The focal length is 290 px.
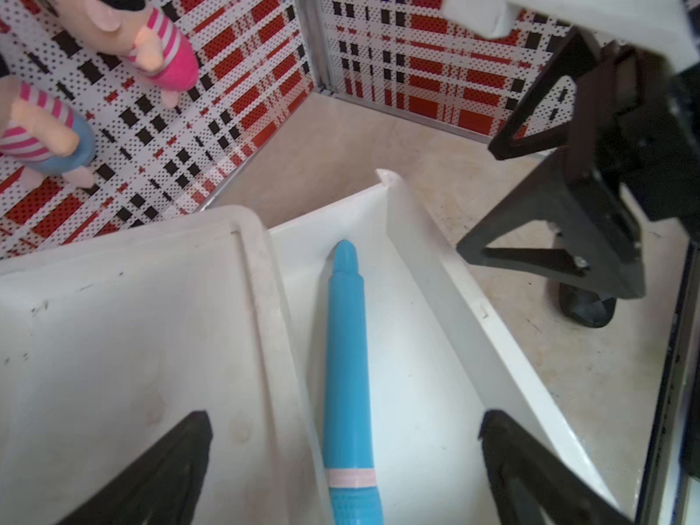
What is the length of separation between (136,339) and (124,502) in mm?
160

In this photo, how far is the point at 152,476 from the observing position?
6.8 centimetres

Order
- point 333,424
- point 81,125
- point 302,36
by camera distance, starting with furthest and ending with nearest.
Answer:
point 302,36 → point 81,125 → point 333,424

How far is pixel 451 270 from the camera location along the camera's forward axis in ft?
0.674

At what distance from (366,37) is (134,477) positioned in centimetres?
72.1

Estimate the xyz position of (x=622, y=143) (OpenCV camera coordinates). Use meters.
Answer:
(0.098, -0.040, 0.107)

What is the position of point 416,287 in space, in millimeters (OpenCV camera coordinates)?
(58, 20, 260)

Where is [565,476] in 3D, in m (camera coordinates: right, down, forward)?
(0.049, 0.045, 0.068)

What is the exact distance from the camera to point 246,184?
0.586 m

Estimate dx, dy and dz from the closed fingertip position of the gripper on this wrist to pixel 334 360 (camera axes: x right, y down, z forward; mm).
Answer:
(-9, 18, 122)

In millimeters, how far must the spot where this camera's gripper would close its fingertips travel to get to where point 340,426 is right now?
111

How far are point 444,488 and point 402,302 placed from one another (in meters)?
0.125

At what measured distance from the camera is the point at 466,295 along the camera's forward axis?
19.6cm

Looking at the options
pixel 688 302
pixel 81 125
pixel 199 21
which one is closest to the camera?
pixel 81 125

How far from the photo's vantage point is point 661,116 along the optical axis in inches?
3.77

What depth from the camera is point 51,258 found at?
0.655ft

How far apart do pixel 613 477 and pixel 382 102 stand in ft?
2.356

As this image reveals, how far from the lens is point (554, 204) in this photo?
11.6 centimetres

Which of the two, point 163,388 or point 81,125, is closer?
point 163,388

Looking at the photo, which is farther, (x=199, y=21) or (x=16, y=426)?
(x=199, y=21)

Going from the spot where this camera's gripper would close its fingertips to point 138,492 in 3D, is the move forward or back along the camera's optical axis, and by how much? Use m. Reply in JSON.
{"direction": "back", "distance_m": 0.032}

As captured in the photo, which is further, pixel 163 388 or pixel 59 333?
pixel 59 333

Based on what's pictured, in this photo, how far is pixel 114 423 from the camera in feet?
0.549

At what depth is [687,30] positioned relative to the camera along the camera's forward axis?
99 millimetres

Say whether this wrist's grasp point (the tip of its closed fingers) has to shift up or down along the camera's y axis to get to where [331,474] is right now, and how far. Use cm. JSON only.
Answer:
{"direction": "down", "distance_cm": 7.1}

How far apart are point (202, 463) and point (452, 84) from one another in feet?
2.183

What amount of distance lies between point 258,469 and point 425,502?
0.393 feet
